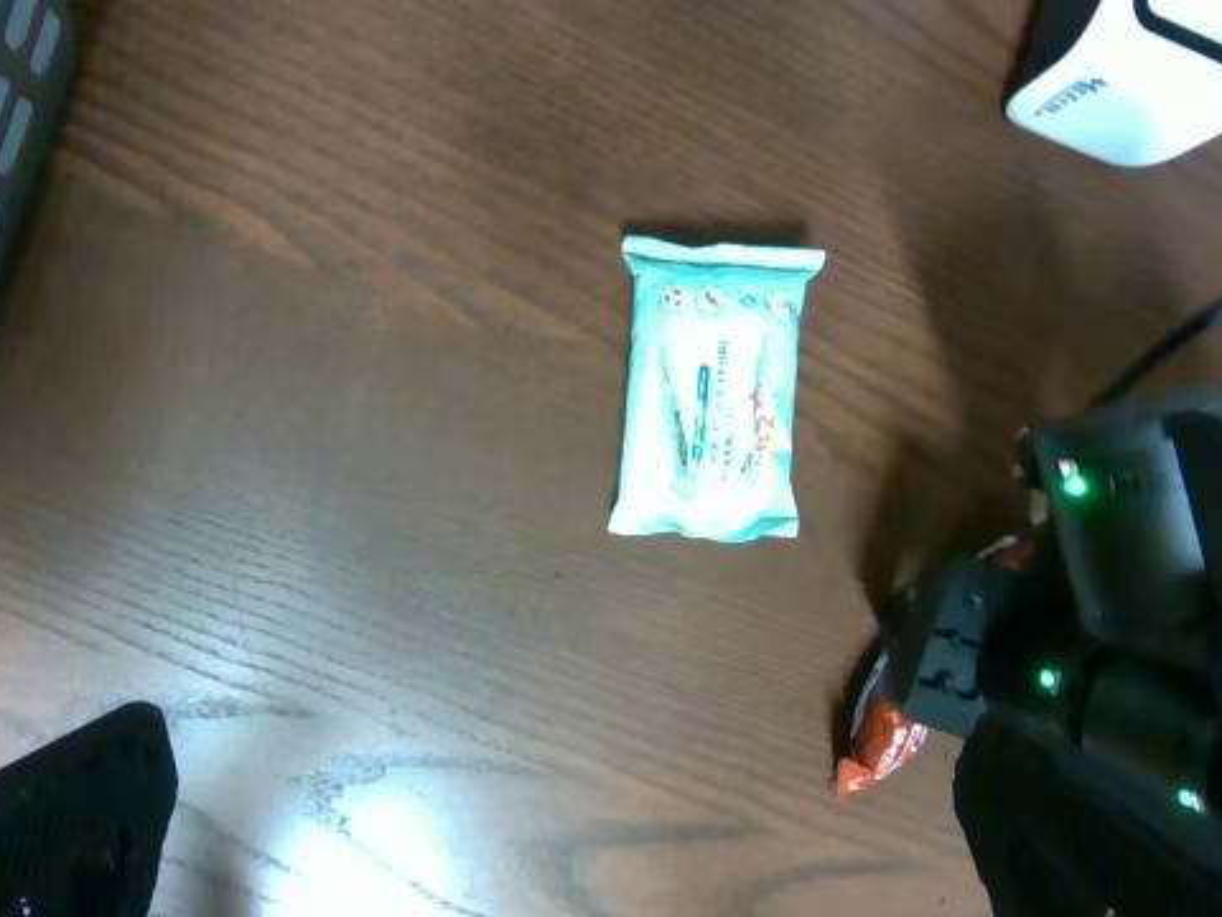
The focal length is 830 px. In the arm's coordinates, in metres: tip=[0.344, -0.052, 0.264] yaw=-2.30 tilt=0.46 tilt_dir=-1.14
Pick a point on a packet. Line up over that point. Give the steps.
Packet: at (703, 475)
Where the gripper would land: (433, 511)
Gap right in the image ≈ 0.115 m
Gap up in the image ≈ 0.018 m
Image right, in the arm's axes = (cos(yaw), sin(yaw)) = (cos(-2.30), sin(-2.30)) = (-0.666, -0.746)
Image up, in the arm's axes = (-sin(yaw), cos(yaw)) = (0.746, -0.666)
Move = gap right × image right + gap up × image up = 0.115 × (-0.666, -0.746) + 0.018 × (0.746, -0.666) = (-0.063, -0.098) m
Goal = tip + move = (0.344, -0.052) + (-0.063, -0.098) = (0.281, -0.150) m
Length of the move = √((-0.063)² + (-0.098)²) = 0.117 m
Lined up before the move (within 0.02 m)? 0.117 ≥ 0.02, so no
